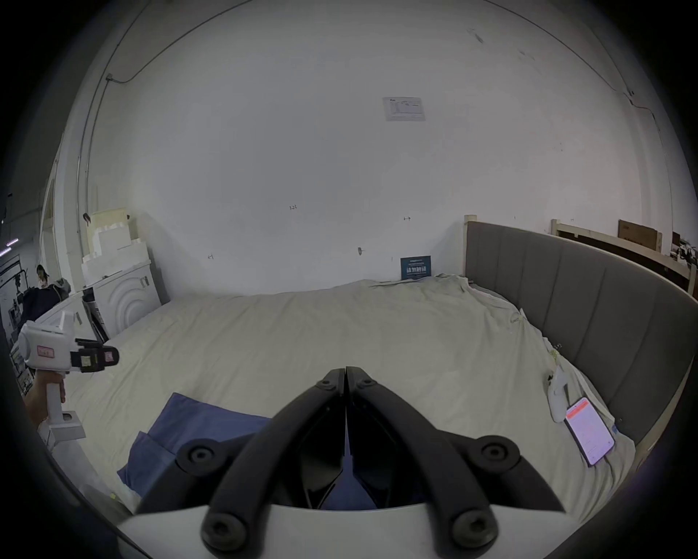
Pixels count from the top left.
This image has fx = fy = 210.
Prompt: Where along the depth axis is the spot at pixel (209, 255), counting from the camera in inches? Format: JSON
Response: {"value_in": 46.4}

Prompt: hey which is further back, the spot at pixel (507, 343) or the spot at pixel (336, 248)
Format: JSON
Response: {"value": "spot at pixel (336, 248)"}

Prompt: Between the spot at pixel (453, 260) and the spot at pixel (336, 248), what's the distance in inches? Format: JSON
Response: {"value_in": 27.3}

Prompt: How long would a straight line from the spot at pixel (402, 245) to the spot at pixel (507, 343) be in inches? Format: JSON
Response: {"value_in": 30.3}

Prompt: How much distance separates the camera from the spot at pixel (449, 253) in inches? Format: JSON
Response: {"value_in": 43.7}

